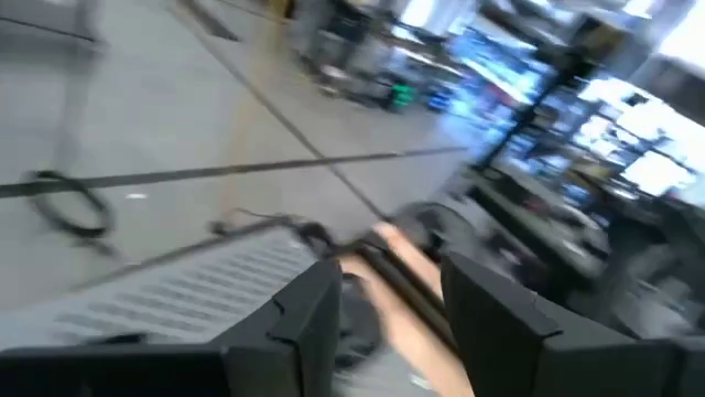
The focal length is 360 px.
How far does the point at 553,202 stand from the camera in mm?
1043

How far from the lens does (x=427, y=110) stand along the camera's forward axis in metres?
5.30

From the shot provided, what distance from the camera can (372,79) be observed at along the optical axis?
4.64 metres

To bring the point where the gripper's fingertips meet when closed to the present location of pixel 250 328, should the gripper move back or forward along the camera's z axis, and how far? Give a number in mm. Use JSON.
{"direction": "back", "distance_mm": 46}

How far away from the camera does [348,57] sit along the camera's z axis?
14.450 feet

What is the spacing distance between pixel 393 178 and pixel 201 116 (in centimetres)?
171.6

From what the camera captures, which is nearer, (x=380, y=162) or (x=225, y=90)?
(x=225, y=90)

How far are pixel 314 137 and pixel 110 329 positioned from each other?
296.1cm

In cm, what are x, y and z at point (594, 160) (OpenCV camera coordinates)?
(220.7, -38.5, 326.3)

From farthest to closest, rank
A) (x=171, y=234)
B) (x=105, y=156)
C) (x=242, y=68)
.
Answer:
1. (x=242, y=68)
2. (x=105, y=156)
3. (x=171, y=234)

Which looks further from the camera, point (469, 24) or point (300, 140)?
point (469, 24)

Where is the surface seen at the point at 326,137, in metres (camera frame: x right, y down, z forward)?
(-0.259, -0.585, 3.226)

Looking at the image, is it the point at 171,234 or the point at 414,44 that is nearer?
the point at 171,234

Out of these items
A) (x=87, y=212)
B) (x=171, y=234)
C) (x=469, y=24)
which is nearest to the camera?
(x=87, y=212)

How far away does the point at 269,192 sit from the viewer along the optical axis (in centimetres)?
215.7

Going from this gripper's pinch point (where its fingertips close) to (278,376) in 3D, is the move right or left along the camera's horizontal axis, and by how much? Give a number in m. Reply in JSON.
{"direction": "left", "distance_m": 0.021}

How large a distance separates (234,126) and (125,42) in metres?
1.06

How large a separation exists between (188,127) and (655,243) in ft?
7.62

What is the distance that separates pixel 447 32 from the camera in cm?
482.9

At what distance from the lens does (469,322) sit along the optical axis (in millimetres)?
85

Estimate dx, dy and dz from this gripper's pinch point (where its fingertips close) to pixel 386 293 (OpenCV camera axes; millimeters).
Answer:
(44, 142, 517)

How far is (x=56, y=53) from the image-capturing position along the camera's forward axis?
209.6cm

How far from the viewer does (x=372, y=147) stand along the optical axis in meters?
3.62

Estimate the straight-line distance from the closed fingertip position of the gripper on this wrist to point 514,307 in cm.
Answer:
4.6

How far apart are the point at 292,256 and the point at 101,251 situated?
1320mm

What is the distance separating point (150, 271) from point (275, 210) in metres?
1.83

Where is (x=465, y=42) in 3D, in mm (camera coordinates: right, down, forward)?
(1486, -2153, 4786)
